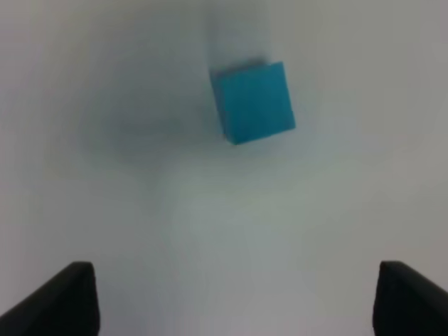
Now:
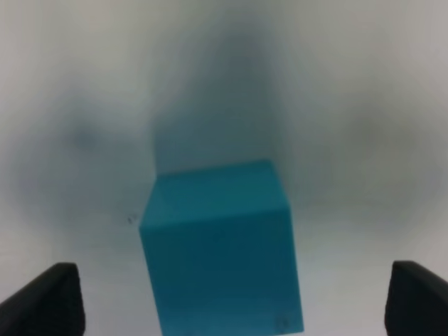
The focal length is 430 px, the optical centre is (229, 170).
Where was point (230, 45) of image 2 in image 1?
[226, 9]
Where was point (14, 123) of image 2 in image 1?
[123, 60]
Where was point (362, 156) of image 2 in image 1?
[297, 60]
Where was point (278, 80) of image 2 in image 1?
[251, 24]
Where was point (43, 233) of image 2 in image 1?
[138, 122]
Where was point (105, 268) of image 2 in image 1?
[173, 140]
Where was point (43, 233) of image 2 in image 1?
[139, 123]
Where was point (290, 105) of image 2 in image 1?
[258, 37]
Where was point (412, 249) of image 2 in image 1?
[331, 109]
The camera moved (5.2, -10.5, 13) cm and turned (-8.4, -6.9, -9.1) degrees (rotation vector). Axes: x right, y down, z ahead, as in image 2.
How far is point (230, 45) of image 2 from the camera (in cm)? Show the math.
Match in image 1: (226, 9)
Lens distortion: small
Corrected for the turn = (226, 9) rotated by (8.4, 6.9, 9.1) degrees = (312, -64)
Parallax in y = -64 − 45 = -109 px
Pixels from centre = -64 − 170 = -234 px
Depth = (focal length × move down − pixels from centre × move ahead) / parallax = (430 × (-10.5) − (-234) × 13) / (-109) = (-4515 − (-3042)) / (-109) = -1473 / (-109) = 13.5 cm
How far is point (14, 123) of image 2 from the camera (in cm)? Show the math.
Match in image 1: (123, 60)
Lens distortion: small
Corrected for the turn = (123, 60) rotated by (8.4, 6.9, 9.1) degrees = (197, -19)
Parallax in x = 197 − 14 = 183 px
Pixels from centre = 197 − 229 = -32 px
Depth = (focal length × move right − pixels from centre × move ahead) / parallax = (430 × 5.2 − (-32) × 13) / 183 = (2236 − (-416)) / 183 = 2652 / 183 = 14.5 cm
